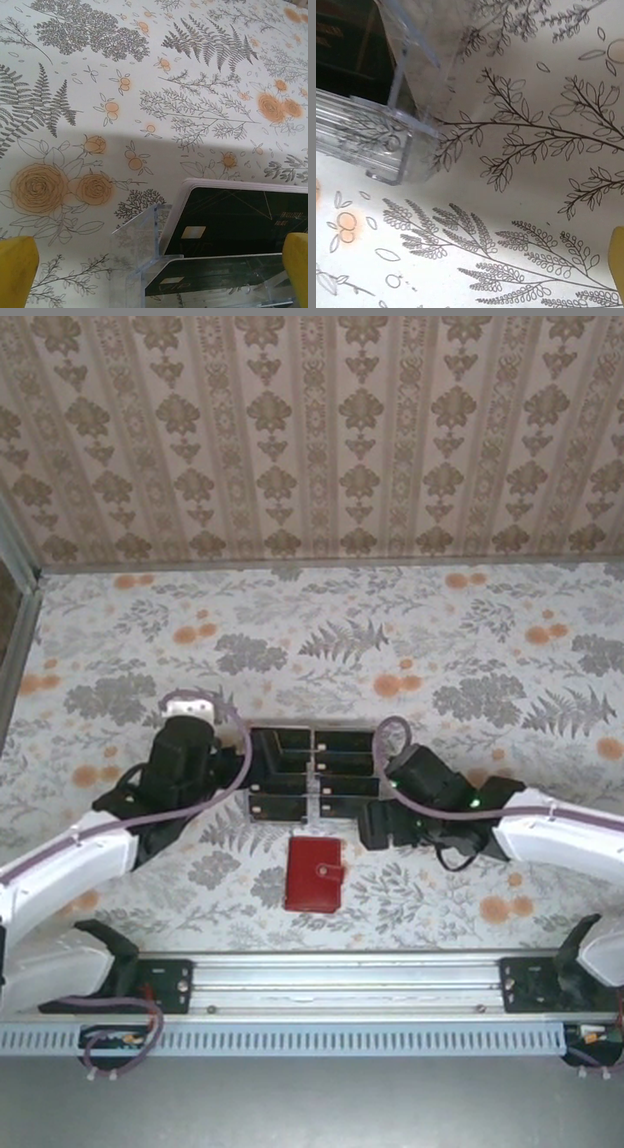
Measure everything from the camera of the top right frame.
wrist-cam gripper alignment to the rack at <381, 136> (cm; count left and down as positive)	+3, +0
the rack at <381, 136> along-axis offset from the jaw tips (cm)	6
